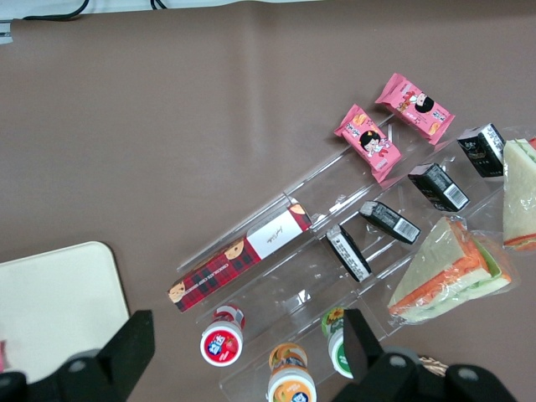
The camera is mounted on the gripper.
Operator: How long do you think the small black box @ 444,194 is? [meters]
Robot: About 0.082 metres.
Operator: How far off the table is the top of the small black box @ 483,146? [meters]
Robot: About 0.145 metres.
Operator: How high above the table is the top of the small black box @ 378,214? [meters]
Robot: About 0.145 metres.
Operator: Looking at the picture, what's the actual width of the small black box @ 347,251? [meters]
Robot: About 0.030 metres.
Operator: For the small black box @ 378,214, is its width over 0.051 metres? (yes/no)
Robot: No.
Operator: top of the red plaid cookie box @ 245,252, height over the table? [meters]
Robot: About 0.112 metres.
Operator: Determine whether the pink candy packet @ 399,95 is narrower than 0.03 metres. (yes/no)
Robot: No.
